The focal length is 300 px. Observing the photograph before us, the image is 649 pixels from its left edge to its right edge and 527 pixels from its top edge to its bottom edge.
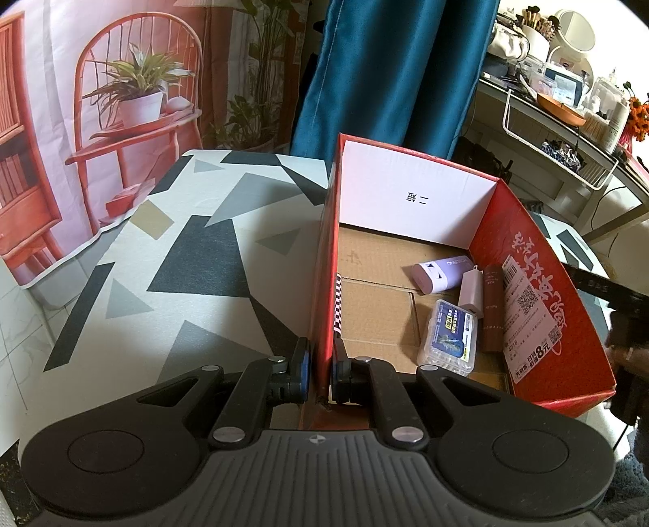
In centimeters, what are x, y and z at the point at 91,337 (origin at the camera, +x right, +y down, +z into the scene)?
(-22.8, 6.3, 23.4)

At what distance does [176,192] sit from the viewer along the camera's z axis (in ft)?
1.380

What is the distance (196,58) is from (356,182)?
0.771 meters

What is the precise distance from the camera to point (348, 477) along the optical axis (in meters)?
0.047

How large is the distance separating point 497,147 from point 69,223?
1.619 metres

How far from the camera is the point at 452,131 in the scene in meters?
0.563

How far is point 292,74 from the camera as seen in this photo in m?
1.074

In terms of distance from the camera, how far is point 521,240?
291 millimetres

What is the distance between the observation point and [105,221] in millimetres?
752

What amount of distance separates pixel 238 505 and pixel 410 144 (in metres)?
0.674

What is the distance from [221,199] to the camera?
1.391 ft

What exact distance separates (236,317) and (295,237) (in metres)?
0.142

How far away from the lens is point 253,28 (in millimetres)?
780

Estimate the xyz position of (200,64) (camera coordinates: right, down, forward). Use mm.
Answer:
(-374, -656, 723)

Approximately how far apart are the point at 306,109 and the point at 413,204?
0.923 ft

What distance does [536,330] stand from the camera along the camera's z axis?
238 mm

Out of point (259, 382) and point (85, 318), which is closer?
point (259, 382)

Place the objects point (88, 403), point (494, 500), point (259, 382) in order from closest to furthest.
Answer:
point (494, 500)
point (259, 382)
point (88, 403)

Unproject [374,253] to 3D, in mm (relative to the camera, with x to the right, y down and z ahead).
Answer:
(68, -26, 380)

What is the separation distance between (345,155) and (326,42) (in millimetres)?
237

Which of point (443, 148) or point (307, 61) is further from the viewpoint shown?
point (307, 61)

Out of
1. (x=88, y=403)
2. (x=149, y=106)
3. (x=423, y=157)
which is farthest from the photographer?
(x=149, y=106)

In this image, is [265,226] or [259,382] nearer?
[259,382]
